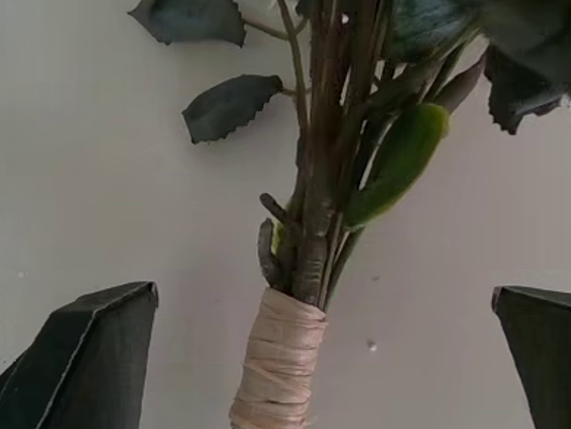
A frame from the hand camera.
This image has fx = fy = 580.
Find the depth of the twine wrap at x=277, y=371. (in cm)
11.5 cm.

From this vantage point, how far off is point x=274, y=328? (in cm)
I'd say 11.7 cm.

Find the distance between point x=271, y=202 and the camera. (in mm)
Looks like 135 mm.

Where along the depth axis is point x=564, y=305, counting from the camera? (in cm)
It's roughly 8.2 cm from the lens.

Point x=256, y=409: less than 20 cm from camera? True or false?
true

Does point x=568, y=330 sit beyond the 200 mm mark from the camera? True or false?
false

